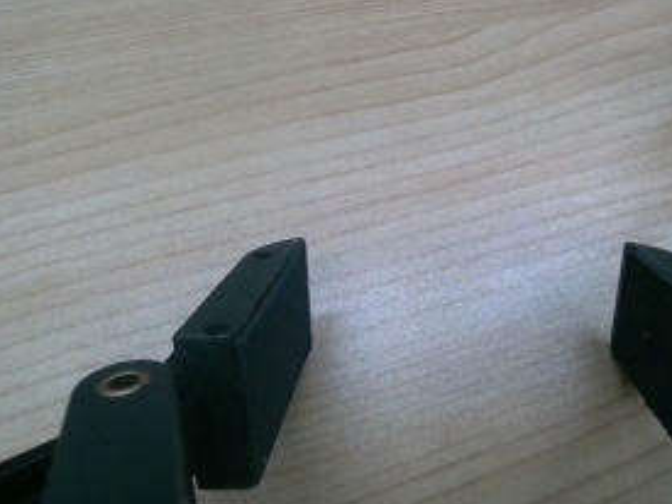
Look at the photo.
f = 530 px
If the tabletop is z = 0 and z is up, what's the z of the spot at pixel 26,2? 0.0 cm.
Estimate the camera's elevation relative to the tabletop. 10.5 cm.
